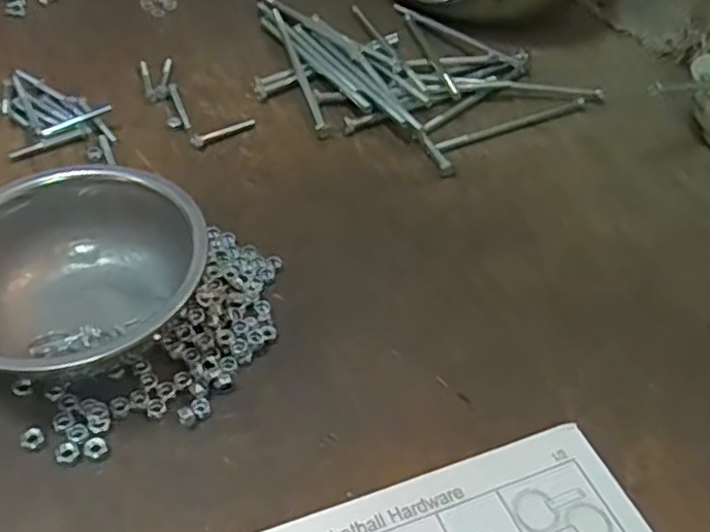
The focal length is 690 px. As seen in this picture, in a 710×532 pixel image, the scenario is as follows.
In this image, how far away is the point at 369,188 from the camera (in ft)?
2.11

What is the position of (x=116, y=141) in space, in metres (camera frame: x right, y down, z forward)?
(-0.225, -0.117, 0.643)

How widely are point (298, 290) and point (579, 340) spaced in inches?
8.75

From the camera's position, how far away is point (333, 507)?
40.6 centimetres

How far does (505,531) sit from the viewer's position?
1.348 ft

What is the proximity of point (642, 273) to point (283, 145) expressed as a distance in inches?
13.75

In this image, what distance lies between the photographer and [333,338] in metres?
0.51

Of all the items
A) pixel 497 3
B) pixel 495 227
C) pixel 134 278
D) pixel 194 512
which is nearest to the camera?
pixel 194 512

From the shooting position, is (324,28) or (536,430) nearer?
(536,430)

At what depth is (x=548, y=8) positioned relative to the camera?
923mm

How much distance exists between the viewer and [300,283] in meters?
0.54

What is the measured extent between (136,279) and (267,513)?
20.1cm

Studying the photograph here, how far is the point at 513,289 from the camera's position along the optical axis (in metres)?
0.58

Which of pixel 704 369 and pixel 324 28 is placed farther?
pixel 324 28

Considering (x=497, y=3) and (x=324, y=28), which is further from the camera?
(x=497, y=3)

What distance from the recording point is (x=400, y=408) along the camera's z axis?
47.8 cm

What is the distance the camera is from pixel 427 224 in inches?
24.40

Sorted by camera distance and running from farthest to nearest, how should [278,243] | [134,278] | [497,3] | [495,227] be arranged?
[497,3] > [495,227] > [278,243] > [134,278]

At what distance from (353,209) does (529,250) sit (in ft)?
0.53

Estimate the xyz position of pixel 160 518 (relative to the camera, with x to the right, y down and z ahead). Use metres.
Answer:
(-0.113, 0.147, 0.398)

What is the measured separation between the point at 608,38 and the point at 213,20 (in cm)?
52.4

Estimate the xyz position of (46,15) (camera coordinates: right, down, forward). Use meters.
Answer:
(-0.358, -0.291, 0.789)

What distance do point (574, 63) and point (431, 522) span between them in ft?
2.25
